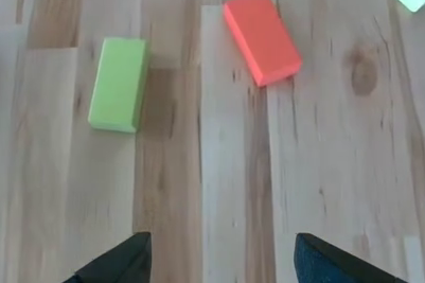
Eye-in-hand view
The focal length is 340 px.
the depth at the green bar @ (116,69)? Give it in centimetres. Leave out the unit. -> 22
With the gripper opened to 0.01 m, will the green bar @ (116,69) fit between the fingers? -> nope
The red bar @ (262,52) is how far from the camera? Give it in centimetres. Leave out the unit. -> 22
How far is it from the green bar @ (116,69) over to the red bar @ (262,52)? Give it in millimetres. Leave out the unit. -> 94
